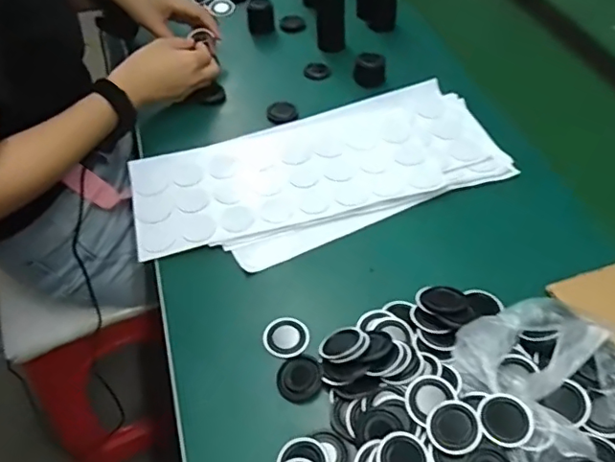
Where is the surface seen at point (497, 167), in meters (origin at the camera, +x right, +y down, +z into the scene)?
(0.211, -0.071, 0.607)

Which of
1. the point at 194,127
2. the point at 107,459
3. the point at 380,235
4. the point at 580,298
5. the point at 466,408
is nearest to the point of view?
the point at 466,408

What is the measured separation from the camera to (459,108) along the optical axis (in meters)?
0.676

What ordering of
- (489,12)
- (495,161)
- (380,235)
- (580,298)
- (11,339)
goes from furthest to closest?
(489,12), (11,339), (495,161), (380,235), (580,298)

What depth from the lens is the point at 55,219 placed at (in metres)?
0.682

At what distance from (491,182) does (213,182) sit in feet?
1.005

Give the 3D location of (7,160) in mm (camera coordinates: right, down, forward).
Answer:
(-298, -70, 543)

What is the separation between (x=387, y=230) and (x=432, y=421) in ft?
0.681

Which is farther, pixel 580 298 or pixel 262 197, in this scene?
pixel 262 197

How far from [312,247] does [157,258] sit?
0.506ft

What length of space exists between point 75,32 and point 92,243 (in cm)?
26.3

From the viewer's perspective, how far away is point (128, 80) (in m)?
0.623

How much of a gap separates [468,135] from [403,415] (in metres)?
0.361

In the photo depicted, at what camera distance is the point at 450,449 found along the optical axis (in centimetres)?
39.5

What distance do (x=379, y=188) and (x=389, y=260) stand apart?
0.096 metres

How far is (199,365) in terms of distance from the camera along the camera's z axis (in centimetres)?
45.8

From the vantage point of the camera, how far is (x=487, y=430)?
39.7 cm

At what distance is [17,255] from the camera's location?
707 mm

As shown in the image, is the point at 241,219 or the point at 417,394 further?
the point at 241,219

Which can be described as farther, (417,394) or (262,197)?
(262,197)

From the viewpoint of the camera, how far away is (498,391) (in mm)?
419

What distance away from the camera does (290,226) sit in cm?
56.6

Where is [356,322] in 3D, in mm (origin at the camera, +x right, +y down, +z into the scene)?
(44, 82, 494)
